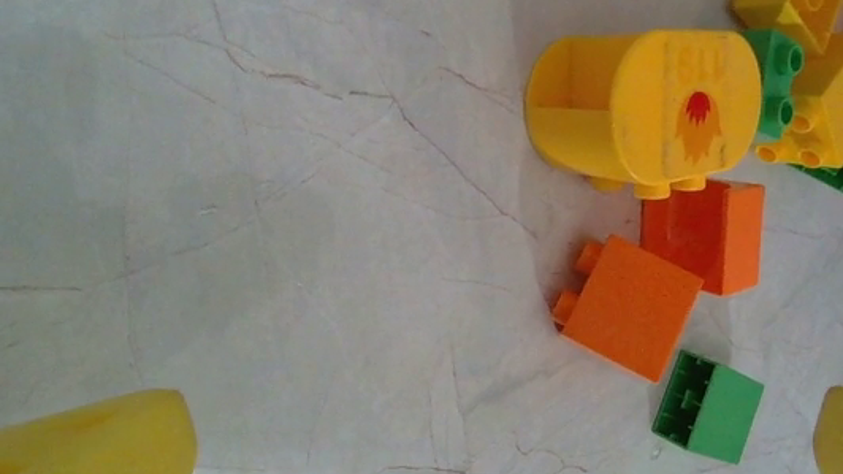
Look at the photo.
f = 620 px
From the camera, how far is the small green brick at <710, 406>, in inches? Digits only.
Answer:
8.4
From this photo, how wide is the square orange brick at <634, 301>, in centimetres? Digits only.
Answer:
2.8
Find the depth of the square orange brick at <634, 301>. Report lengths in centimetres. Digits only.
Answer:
17.0
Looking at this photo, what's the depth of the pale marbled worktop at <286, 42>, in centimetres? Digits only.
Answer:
12.6
